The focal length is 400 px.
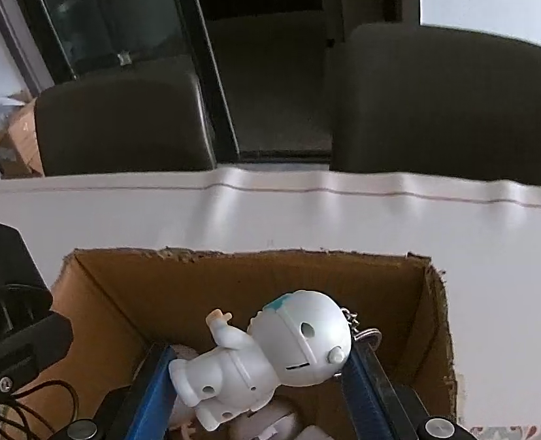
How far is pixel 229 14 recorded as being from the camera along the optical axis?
295.5cm

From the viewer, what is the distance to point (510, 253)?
368 millimetres

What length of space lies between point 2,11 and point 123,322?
1607mm

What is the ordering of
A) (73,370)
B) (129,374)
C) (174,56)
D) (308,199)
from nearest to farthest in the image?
(73,370)
(129,374)
(308,199)
(174,56)

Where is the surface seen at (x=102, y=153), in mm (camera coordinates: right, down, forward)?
(-275, -112, 616)

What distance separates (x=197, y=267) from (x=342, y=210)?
247 mm

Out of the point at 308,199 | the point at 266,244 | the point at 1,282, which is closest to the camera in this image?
the point at 1,282

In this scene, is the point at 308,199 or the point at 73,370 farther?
the point at 308,199

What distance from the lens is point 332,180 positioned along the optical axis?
1.580ft

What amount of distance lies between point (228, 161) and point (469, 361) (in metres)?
1.534

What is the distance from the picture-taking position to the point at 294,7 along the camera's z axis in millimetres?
2824

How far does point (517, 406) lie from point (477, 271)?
0.142 m

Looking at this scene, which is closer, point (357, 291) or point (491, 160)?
point (357, 291)

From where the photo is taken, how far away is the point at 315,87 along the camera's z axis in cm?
206.3

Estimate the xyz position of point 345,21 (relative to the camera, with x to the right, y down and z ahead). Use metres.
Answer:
(0.272, -0.712, 1.306)

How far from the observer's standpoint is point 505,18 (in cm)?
95.3

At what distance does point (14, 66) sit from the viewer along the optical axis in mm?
1405

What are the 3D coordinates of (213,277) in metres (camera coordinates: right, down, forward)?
(-0.035, 0.035, 0.243)

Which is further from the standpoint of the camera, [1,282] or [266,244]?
[266,244]

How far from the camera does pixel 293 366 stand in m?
0.099

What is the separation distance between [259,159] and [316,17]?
1.812 m

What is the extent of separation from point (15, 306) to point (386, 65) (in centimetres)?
57.6

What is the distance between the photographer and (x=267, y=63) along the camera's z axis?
7.744 feet
